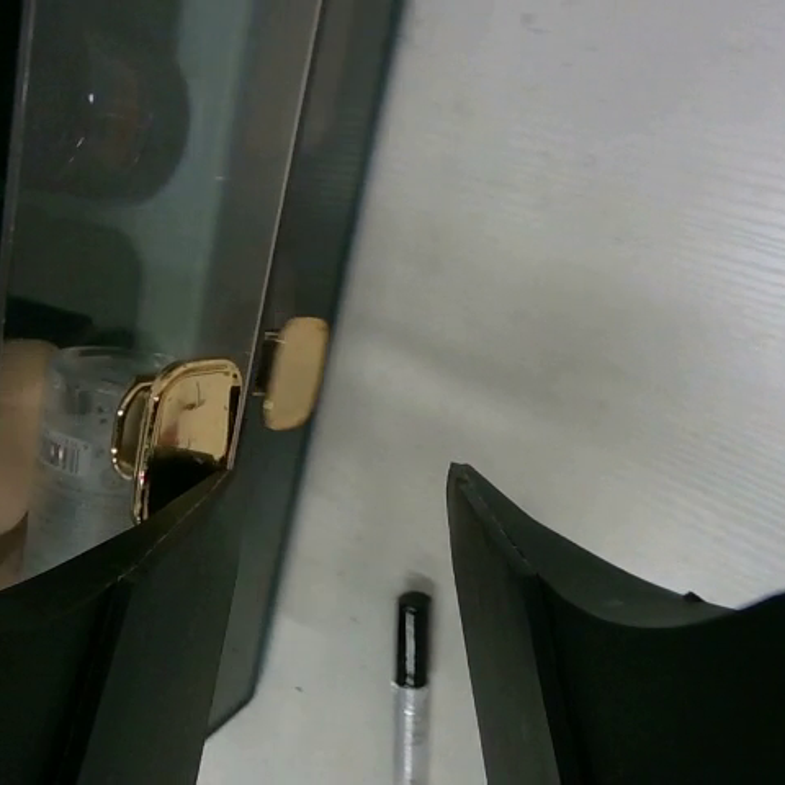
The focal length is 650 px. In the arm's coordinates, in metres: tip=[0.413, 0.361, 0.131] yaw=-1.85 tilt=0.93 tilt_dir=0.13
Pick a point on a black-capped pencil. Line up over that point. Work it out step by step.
Black-capped pencil: pixel (411, 687)
Spot straight below the gripper: (481, 437)
Gap right in the image ~ -0.031 m
Gap up in the image ~ -0.102 m
Image right, in the arm's axes = (cos(yaw), sin(yaw)) = (cos(-1.85), sin(-1.85)) = (-0.276, -0.961)
Image up, in the arm's axes = (-sin(yaw), cos(yaw)) = (0.961, -0.276)
Move = gap right * image right + gap up * image up = -0.031 * (-0.276, -0.961) + (-0.102) * (0.961, -0.276) = (-0.089, 0.058) m
Goal = tip + move = (0.413, 0.361) + (-0.089, 0.058) = (0.324, 0.419) m
Length of the move = sqrt((-0.089)**2 + 0.058**2) = 0.106 m
Lined up before the move (within 0.02 m)? 0.106 >= 0.02, so no
